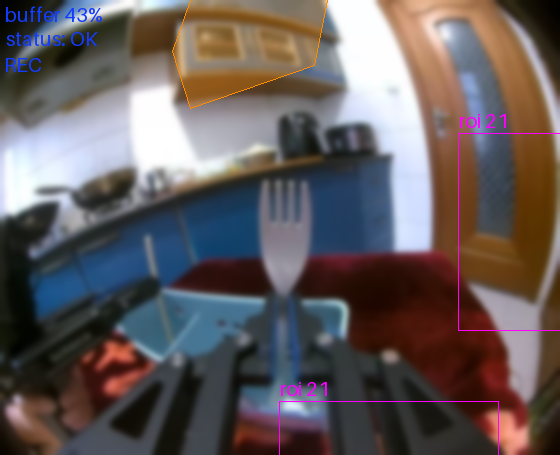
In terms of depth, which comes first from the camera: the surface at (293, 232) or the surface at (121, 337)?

That would be the surface at (293, 232).

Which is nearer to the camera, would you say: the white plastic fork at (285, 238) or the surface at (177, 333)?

The closer one is the white plastic fork at (285, 238).

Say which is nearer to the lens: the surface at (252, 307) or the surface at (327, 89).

The surface at (252, 307), it seems.

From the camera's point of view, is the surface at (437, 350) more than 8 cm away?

yes

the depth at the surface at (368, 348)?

Estimated at 19.4 cm.

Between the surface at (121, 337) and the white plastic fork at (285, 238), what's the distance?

approx 36.1 cm

